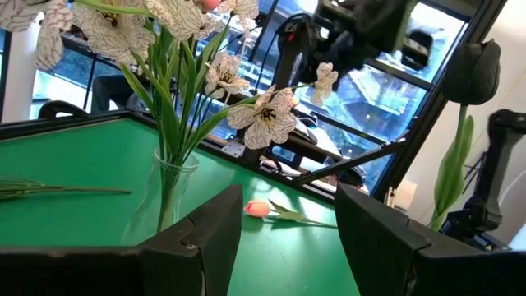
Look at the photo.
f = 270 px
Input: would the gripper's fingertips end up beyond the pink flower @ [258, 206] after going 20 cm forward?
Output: No
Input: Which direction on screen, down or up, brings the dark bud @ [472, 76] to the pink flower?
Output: Down
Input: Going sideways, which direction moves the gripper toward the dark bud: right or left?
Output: Right
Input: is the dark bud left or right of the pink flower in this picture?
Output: Right
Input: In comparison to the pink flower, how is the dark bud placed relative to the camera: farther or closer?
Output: Closer
